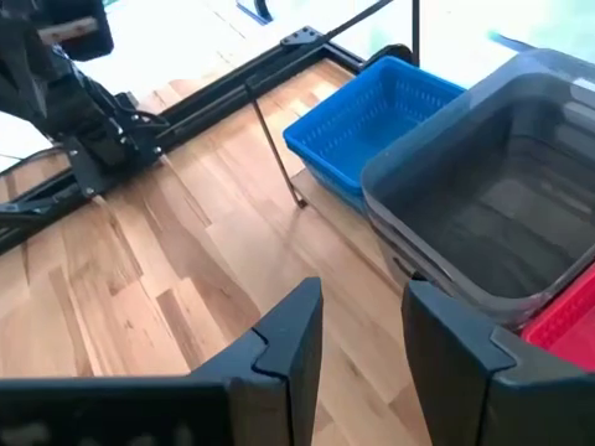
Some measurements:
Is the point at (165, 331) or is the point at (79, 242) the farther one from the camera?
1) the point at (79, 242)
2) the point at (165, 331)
1) the point at (79, 242)
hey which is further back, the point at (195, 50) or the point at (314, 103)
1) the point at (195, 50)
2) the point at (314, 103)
1) the point at (195, 50)
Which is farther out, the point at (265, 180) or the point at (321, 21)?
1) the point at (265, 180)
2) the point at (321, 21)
2) the point at (321, 21)
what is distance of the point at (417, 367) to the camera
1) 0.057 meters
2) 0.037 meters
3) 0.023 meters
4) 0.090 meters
4) 0.090 meters
